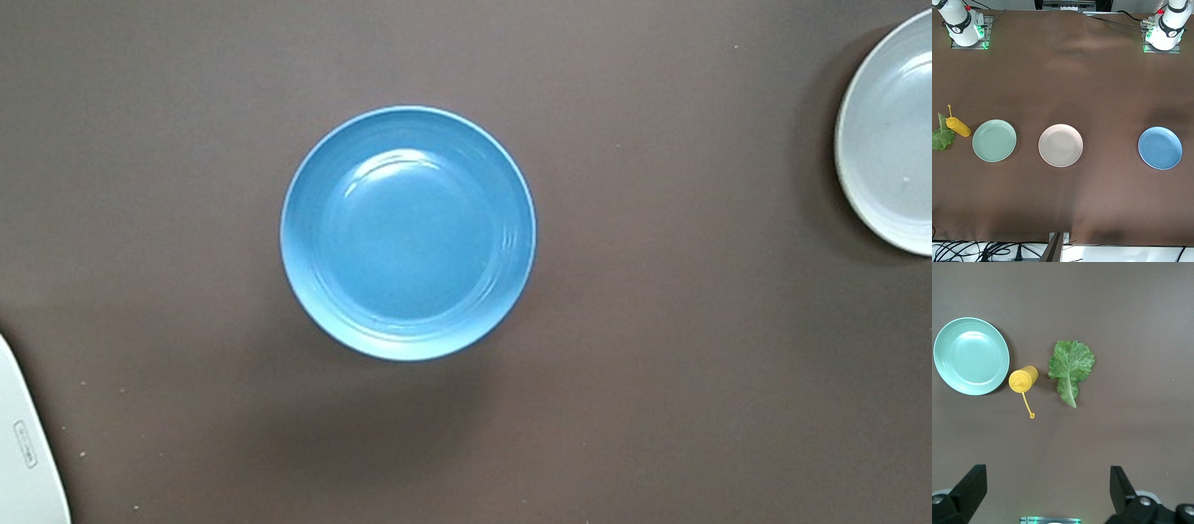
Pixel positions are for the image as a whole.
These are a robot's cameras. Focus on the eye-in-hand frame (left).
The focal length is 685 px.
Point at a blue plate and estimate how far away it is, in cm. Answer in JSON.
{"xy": [409, 232], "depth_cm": 55.1}
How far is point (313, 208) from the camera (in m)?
0.54
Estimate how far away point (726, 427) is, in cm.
59.3
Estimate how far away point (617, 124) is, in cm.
54.7
